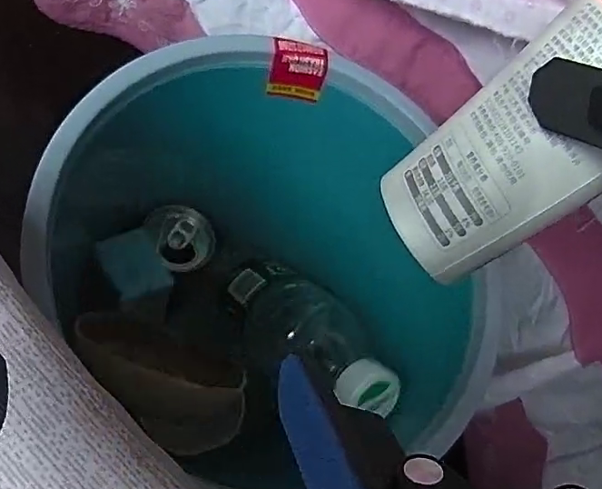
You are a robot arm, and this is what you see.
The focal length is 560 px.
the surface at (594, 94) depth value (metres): 0.12
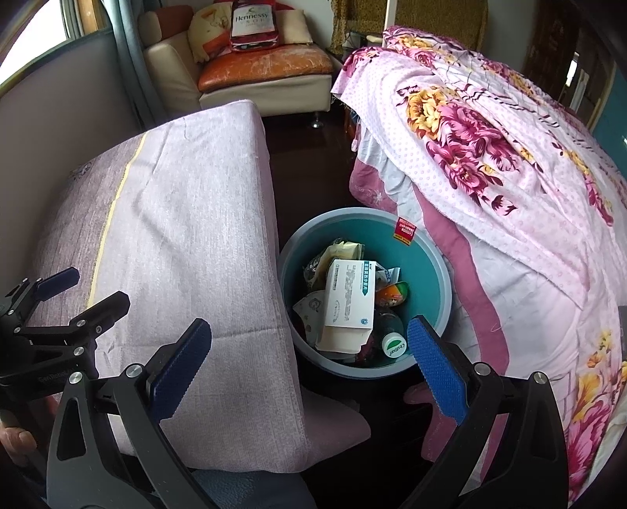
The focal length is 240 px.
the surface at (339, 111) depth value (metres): 1.27
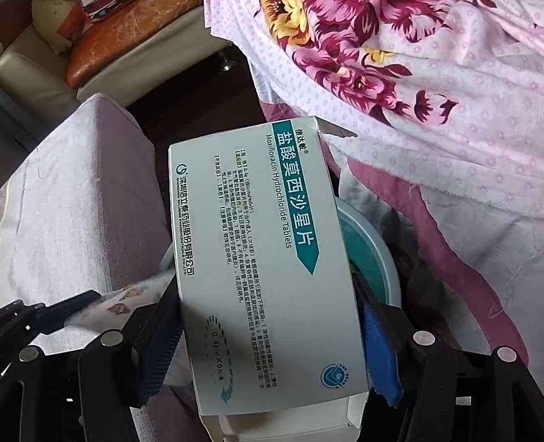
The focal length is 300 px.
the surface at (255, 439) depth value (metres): 0.09
